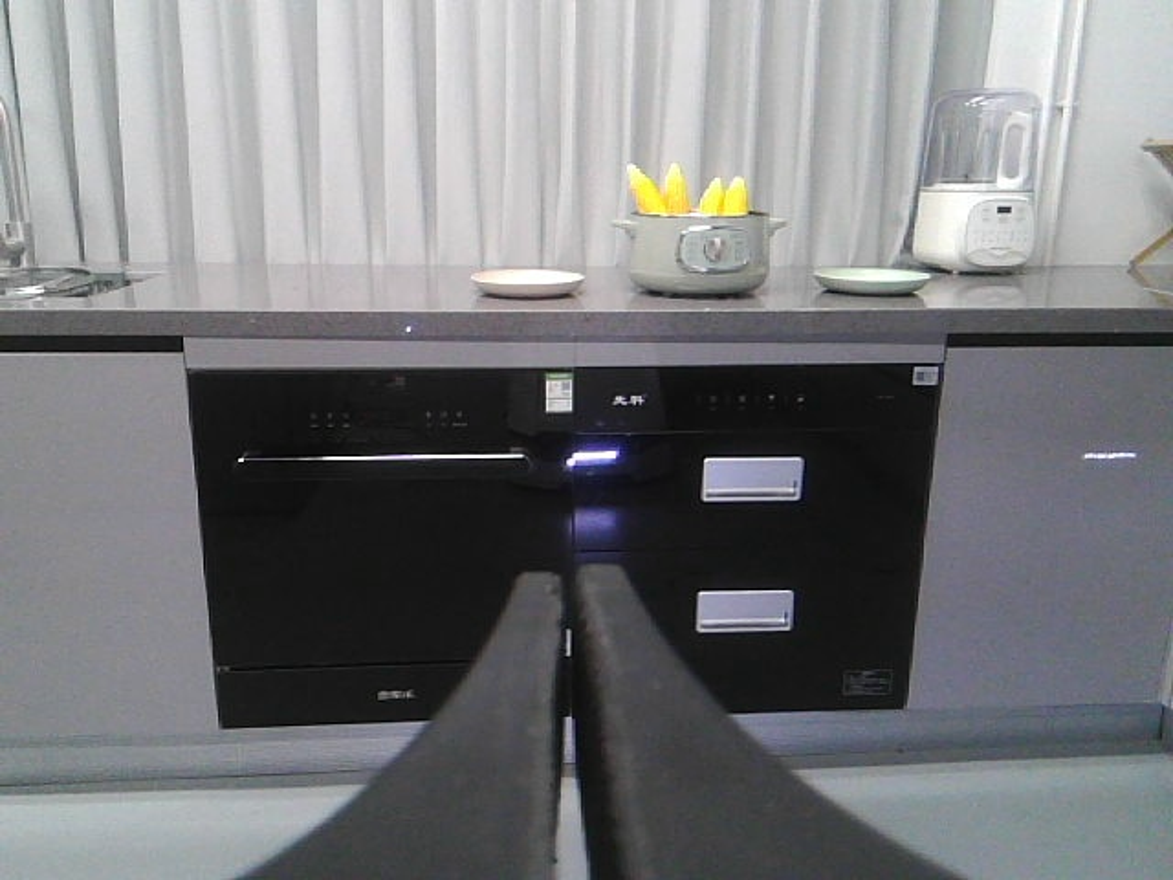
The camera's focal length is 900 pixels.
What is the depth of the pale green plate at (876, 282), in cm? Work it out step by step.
Physical span ≈ 17.2 cm
Edges: (820, 282), (926, 282)
Span in pixels = 926 − 820 = 106 px
Distance = focal length × physical span / span in pixels = 900 × 17.2 / 106 = 146.0 cm
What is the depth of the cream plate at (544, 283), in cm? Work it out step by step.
Physical span ≈ 18.2 cm
Edges: (473, 283), (583, 283)
Span in pixels = 583 − 473 = 110 px
Distance = focal length × physical span / span in pixels = 900 × 18.2 / 110 = 148.9 cm
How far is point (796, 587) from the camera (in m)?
1.525
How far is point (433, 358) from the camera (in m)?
1.377
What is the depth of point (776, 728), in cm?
159.3
